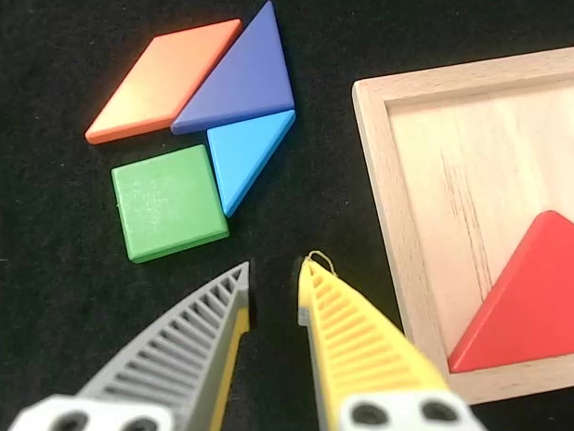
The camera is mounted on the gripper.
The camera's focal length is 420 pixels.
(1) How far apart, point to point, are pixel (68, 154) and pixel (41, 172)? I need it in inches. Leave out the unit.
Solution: 0.5
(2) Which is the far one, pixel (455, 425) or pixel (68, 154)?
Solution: pixel (68, 154)
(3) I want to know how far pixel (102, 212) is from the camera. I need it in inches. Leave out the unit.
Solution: 6.0
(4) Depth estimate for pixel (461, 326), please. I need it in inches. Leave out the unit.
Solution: 5.8
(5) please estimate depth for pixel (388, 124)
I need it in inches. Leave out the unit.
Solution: 6.3
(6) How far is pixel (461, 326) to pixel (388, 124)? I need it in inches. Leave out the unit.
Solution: 3.0
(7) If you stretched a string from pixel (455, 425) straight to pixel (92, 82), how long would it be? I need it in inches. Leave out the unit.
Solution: 6.5
